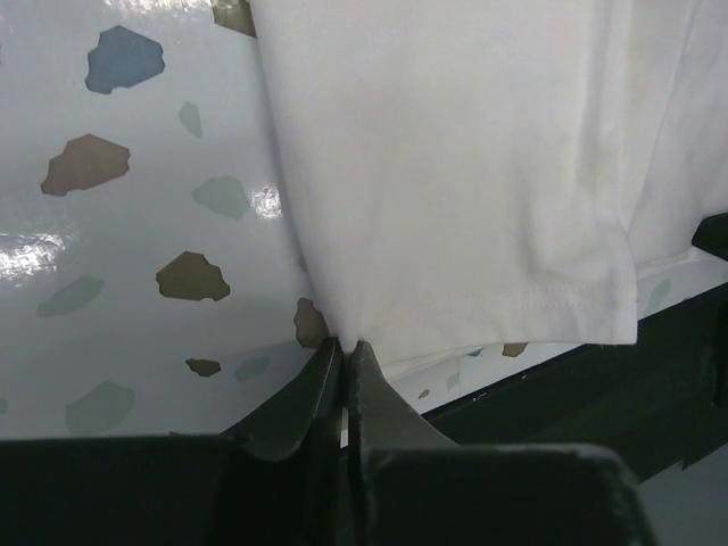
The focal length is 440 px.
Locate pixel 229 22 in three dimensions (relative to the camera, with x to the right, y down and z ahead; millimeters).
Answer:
(-35, -63, 109)

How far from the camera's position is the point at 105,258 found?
0.115 meters

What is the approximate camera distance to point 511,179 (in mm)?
150

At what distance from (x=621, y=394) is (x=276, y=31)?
0.229 metres

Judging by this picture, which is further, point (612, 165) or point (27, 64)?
point (612, 165)

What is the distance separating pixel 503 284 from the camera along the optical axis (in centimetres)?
16.0

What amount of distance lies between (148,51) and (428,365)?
0.131 m

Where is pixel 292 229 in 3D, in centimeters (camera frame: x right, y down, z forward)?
(-2.3, -1.4, 13.3)

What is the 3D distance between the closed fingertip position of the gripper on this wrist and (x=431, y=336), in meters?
0.032

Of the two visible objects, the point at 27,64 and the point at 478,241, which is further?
the point at 478,241

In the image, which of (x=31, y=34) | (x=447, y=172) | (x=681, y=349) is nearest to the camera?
(x=31, y=34)

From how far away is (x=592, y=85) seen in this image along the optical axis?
5.96 inches

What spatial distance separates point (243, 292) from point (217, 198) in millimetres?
29

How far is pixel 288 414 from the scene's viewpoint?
3.34 inches

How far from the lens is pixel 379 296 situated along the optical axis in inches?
5.77

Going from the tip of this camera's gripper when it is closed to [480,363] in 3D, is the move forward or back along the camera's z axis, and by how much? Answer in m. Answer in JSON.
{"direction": "forward", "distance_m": 0.035}

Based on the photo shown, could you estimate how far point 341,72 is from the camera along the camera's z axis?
0.394 feet

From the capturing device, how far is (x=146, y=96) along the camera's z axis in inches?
4.20

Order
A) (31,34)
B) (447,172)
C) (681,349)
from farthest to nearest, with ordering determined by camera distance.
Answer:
(681,349), (447,172), (31,34)

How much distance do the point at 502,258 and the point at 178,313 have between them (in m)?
0.108

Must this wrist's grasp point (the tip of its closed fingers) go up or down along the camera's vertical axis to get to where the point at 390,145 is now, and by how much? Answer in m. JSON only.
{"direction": "up", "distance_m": 0.064}

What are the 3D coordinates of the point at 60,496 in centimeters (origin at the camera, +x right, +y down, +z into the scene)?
(-2.2, 1.6, 3.1)

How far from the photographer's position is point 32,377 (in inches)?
4.60

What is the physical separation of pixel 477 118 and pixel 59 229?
0.399 ft

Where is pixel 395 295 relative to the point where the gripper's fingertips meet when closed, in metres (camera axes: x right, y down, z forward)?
(0.016, -0.018, 0.001)

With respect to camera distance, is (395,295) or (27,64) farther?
(395,295)

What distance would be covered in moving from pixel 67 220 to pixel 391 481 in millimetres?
112
